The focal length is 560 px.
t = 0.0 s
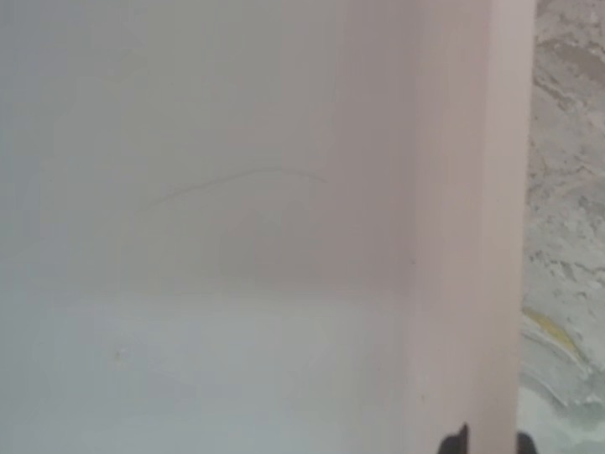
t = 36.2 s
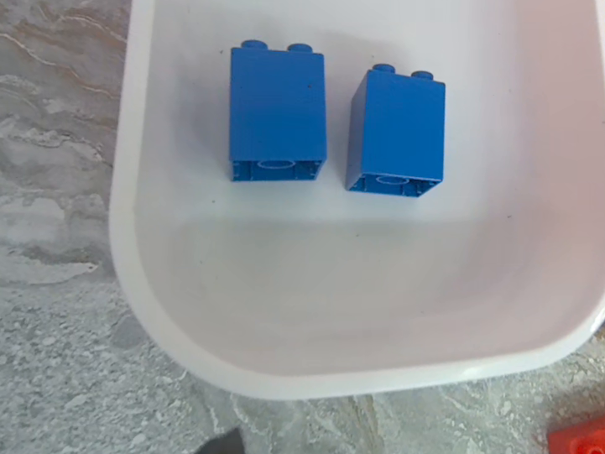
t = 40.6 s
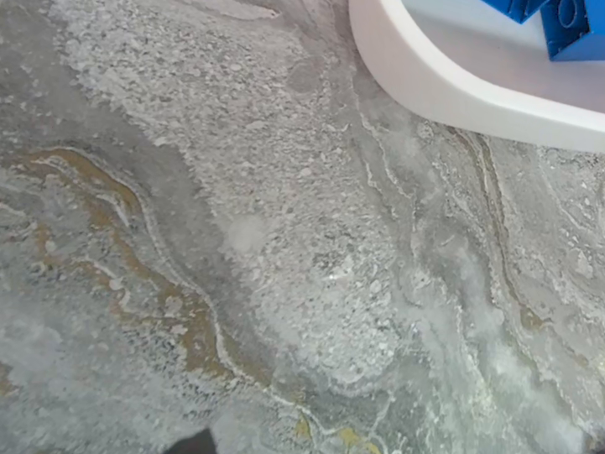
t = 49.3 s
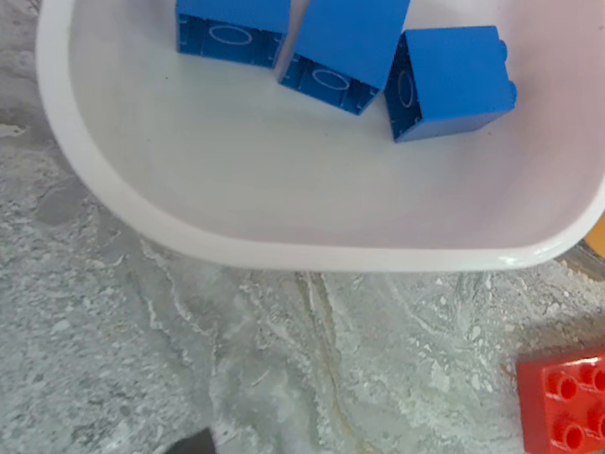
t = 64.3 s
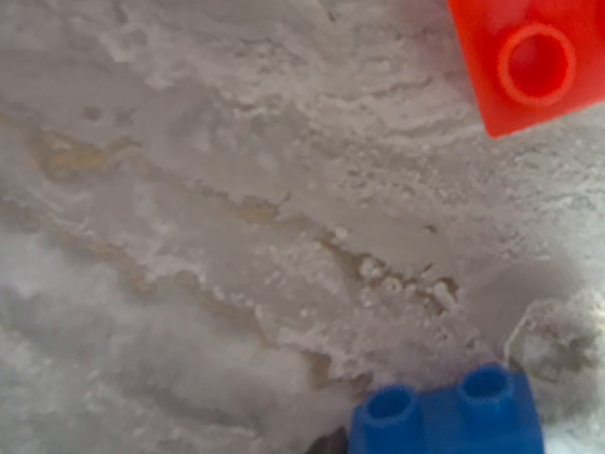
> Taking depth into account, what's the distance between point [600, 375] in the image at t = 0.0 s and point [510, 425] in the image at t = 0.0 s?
Somewhere around 7.1cm.
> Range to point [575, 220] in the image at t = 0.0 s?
Close to 12.4cm.
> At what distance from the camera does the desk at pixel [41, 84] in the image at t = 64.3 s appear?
The depth is 9.8cm.
